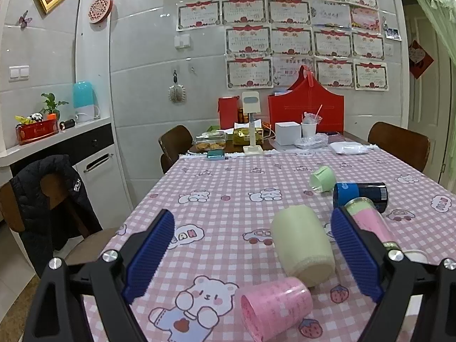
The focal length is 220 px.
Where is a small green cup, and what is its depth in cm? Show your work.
Location: (322, 179)
Edge pixels: (309, 179), (336, 179)
Apparent span = 336 − 309 = 27 px
True span ≈ 6.4 cm
Depth = focal length × true span / apparent span = 220 × 6.4 / 27 = 52.1 cm
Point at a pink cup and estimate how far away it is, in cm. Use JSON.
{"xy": [274, 310], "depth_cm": 17.0}
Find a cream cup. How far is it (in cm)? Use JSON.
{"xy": [301, 245], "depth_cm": 24.8}
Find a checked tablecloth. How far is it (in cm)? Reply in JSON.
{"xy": [214, 183], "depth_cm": 59.0}
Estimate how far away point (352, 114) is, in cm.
132.4
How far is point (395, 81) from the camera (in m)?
1.26
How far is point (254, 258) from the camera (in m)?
0.32
